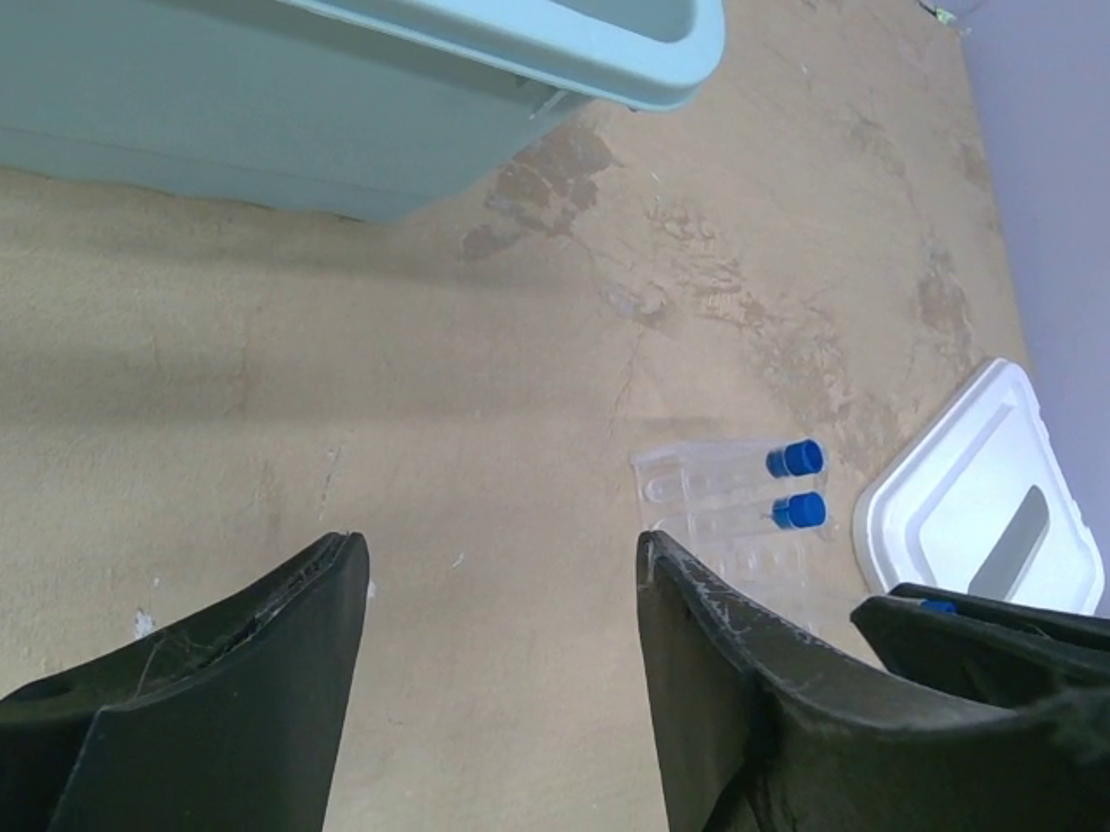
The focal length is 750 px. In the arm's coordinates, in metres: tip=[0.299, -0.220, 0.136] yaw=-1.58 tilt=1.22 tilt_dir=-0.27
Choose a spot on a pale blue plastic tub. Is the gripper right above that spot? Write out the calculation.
Pale blue plastic tub: at (304, 104)
Going straight down, the gripper lands at: (292, 591)
Gap right in the picture ≈ -0.040 m
Gap up in the picture ≈ 0.111 m
Picture right, in the arm's axes = (cos(yaw), sin(yaw)) = (cos(-1.58), sin(-1.58)) = (-0.009, -1.000)
Picture up, in the arm's axes = (-sin(yaw), cos(yaw)) = (1.000, -0.009)
Move = gap right * picture right + gap up * picture up = -0.040 * (-0.009, -1.000) + 0.111 * (1.000, -0.009) = (0.111, 0.039) m
New position = tip + move = (0.299, -0.220) + (0.111, 0.039) = (0.410, -0.181) m
Length of the move = sqrt(0.111^2 + 0.039^2) = 0.118 m
Lined up (within 0.02 m)? 0.118 >= 0.02, so no
